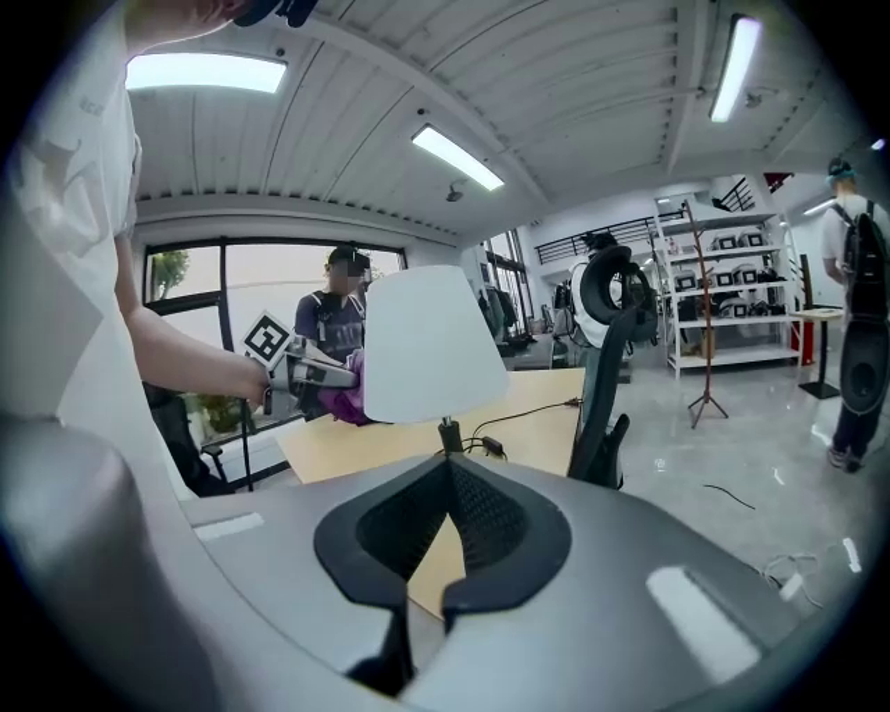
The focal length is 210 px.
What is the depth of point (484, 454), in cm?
42.7
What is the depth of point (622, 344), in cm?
29.0
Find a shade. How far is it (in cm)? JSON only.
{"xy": [430, 344], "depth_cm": 22.1}
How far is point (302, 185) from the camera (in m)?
1.645
